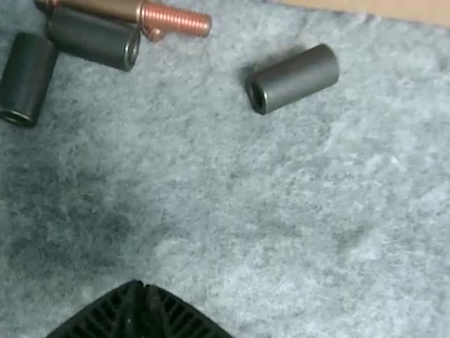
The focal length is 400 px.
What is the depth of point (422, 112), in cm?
17.6
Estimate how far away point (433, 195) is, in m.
0.170
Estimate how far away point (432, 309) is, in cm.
16.1
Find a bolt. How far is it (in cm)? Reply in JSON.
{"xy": [144, 15], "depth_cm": 16.4}
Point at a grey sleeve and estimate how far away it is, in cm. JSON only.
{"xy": [292, 78], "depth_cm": 16.2}
